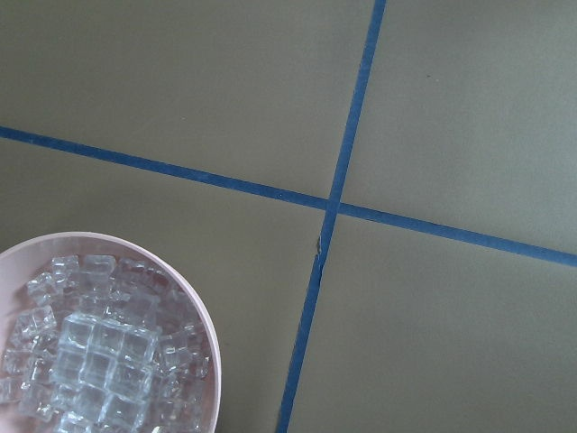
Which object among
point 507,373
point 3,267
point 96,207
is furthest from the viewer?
point 96,207

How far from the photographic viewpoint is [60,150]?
392 mm

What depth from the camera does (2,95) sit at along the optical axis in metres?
0.400

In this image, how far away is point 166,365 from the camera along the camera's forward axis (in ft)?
1.037

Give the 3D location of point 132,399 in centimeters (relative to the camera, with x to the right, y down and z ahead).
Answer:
(-11.7, 13.7, 31.0)

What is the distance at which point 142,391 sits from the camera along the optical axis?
31.2 centimetres

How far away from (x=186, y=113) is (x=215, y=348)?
8.62 inches

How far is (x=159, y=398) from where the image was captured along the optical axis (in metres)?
0.316

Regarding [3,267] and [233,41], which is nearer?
[3,267]

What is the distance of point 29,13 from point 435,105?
40.0 centimetres

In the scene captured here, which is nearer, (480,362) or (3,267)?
(3,267)

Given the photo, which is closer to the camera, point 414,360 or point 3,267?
point 3,267

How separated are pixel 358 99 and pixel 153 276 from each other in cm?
23.4

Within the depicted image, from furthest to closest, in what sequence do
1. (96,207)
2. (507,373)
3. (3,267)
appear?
1. (96,207)
2. (507,373)
3. (3,267)

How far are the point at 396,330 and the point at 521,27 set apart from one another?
0.968 ft

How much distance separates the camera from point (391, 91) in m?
0.378

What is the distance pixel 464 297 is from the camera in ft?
1.181

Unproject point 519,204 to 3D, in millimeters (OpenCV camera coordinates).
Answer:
(201, -9, 364)

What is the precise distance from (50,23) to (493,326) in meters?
0.497

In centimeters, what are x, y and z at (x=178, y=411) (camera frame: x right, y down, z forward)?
(-8.5, 15.0, 31.7)

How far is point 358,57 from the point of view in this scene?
1.256 feet

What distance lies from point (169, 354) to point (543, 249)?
322mm

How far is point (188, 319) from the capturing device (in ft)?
1.054
